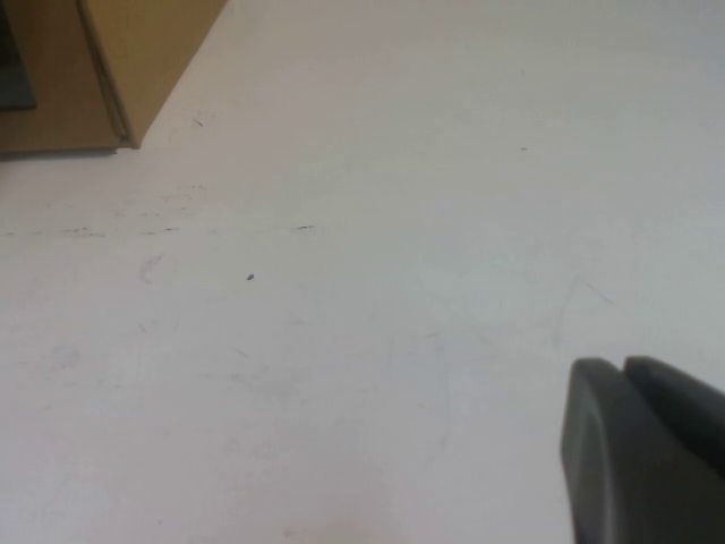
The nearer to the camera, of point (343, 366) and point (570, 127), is point (343, 366).
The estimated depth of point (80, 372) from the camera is 0.318 m.
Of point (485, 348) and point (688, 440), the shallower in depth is point (688, 440).
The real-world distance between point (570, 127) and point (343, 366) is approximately 0.242 m.
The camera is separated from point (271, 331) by 0.327 m.
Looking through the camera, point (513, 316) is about 0.319 m away.
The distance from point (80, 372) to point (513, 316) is 0.202 m.
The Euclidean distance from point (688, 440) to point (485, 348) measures 0.217 m.
